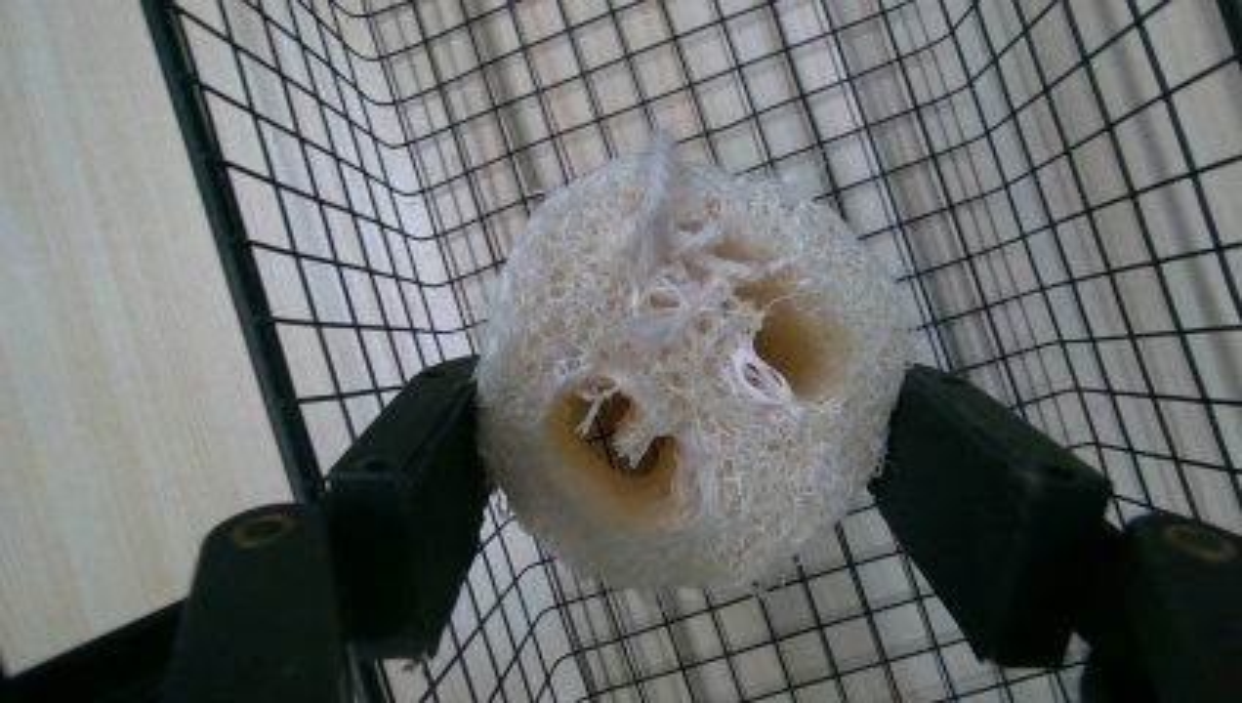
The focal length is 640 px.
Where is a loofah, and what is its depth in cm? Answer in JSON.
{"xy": [692, 364], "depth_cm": 8.0}
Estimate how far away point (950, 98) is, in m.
0.16
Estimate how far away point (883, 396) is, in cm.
8.6
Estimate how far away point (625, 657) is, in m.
0.17
